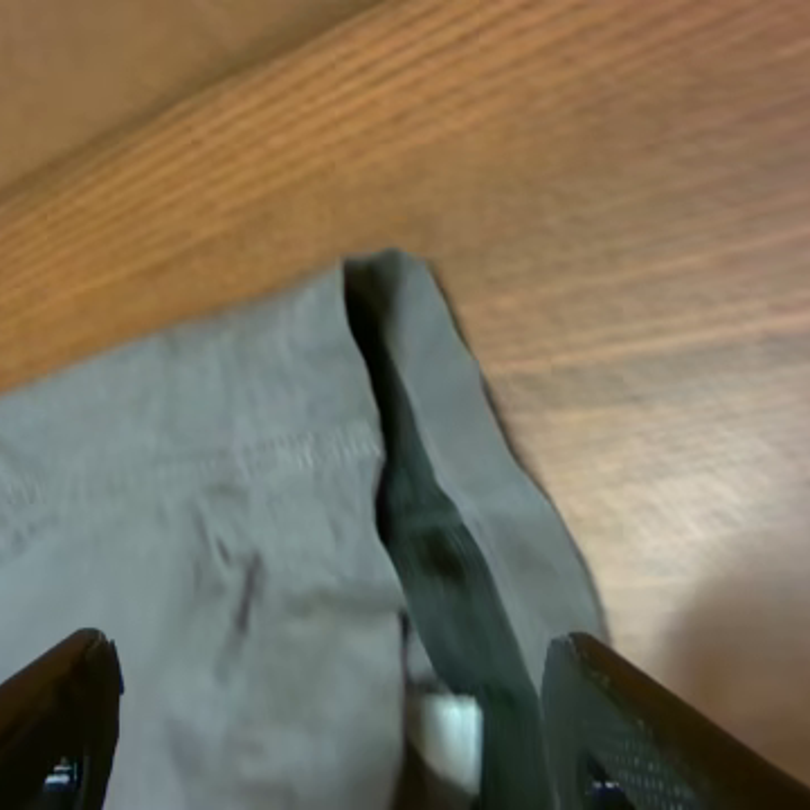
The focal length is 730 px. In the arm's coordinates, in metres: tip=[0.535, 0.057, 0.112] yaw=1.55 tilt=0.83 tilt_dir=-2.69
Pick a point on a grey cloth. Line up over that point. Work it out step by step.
Grey cloth: at (138, 505)
Where the gripper would land: (527, 642)
Offset right in the image ≈ -0.142 m
Offset up in the image ≈ 0.047 m
Image right, in the arm's axes = (cos(yaw), sin(yaw)) = (cos(1.55), sin(1.55)) = (0.021, 1.000)
Image up, in the arm's axes = (-sin(yaw), cos(yaw)) = (-1.000, 0.021)
Move = offset right × image right + offset up × image up = -0.142 × (0.021, 1.000) + 0.047 × (-1.000, 0.021) = (-0.050, -0.141) m
Goal = tip + move = (0.535, 0.057) + (-0.050, -0.141) = (0.485, -0.084) m
Distance to move = √((-0.050)² + (-0.141)²) = 0.150 m
Lined up before the move (within 0.02 m)? 0.150 ≥ 0.02, so no
